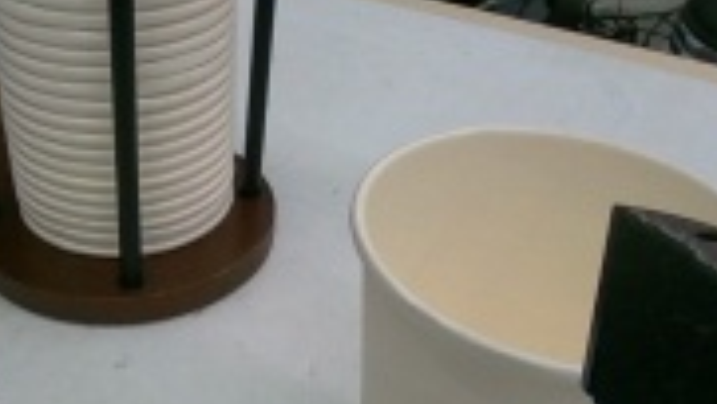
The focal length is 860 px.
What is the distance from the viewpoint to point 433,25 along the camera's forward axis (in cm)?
47.7

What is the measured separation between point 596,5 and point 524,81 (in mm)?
1941

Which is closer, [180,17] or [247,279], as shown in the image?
[180,17]

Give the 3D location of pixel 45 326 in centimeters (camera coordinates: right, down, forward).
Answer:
(-9.6, 3.8, 25.1)

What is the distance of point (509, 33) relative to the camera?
18.74 inches

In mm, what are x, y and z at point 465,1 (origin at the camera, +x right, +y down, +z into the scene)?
(201, -391, 1829)

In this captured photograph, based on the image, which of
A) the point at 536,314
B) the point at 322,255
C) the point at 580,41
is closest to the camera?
the point at 536,314

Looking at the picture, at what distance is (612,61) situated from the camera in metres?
0.455

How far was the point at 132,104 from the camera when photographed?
0.227m

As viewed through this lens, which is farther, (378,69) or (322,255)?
(378,69)

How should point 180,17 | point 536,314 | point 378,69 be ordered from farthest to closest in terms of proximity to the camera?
point 378,69 → point 180,17 → point 536,314

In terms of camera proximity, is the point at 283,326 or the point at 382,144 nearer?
the point at 283,326

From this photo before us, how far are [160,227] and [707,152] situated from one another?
0.767 feet

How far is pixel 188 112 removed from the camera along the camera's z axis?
25.6cm

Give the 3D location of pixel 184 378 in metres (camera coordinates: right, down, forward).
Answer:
(-0.050, 0.050, 0.239)

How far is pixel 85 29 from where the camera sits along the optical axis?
226mm

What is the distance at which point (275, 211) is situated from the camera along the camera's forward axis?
0.983 feet

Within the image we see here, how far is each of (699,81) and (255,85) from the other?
0.246m

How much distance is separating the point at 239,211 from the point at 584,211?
13.3cm

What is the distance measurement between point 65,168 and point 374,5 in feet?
0.923

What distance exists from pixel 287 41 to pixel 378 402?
1.018ft

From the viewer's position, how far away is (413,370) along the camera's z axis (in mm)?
150

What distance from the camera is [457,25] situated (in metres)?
0.479
